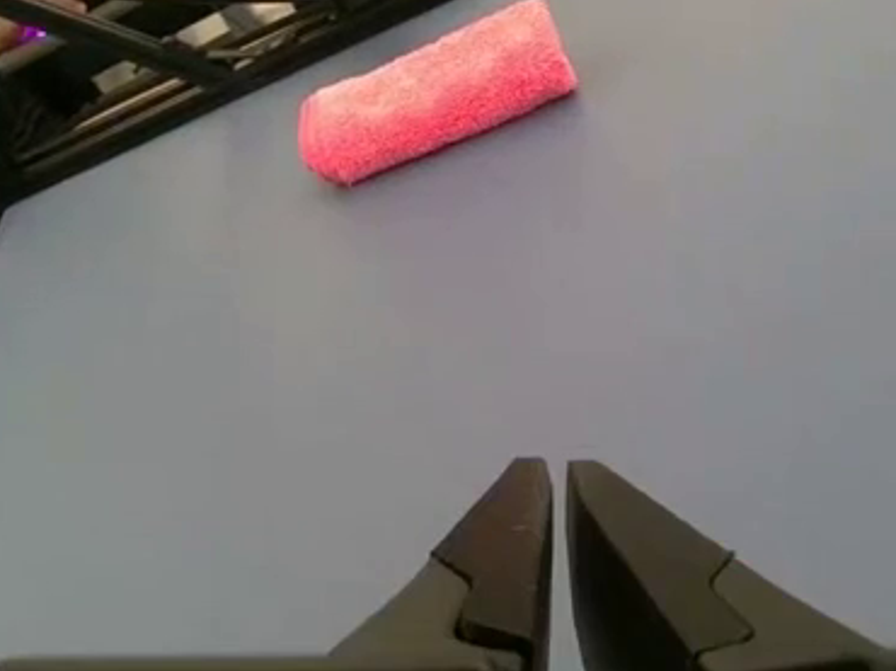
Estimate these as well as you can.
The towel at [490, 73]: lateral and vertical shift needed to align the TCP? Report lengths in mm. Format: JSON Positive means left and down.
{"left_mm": 2, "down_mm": -51}
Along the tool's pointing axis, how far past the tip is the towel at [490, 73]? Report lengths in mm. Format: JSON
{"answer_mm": 388}
